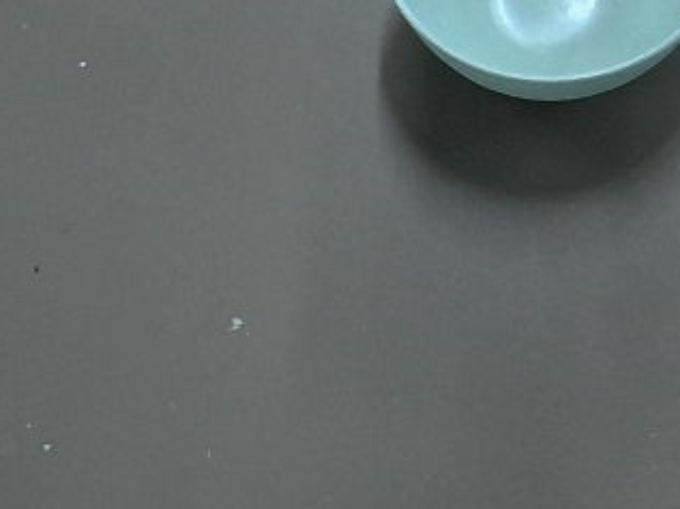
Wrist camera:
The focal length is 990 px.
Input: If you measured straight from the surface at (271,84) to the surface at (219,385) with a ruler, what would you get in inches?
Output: 5.1 inches
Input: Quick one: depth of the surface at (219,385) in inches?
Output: 15.7 inches
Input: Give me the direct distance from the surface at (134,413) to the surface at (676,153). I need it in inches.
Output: 9.4 inches
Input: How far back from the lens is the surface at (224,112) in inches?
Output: 17.1 inches
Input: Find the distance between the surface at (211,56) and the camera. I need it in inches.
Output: 17.4 inches
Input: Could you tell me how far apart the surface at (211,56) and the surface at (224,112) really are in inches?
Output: 1.1 inches
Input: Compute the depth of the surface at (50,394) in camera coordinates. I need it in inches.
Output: 16.3 inches
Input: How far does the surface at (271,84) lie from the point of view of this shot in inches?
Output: 17.1 inches
